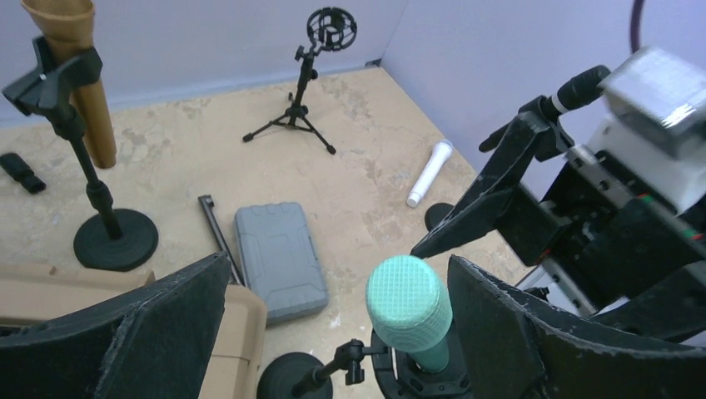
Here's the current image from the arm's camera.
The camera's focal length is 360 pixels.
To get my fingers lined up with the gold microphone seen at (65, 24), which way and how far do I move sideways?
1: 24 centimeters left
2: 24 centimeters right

1

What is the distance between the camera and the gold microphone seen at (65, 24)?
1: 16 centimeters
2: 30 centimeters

2

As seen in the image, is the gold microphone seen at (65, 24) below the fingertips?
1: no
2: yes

1

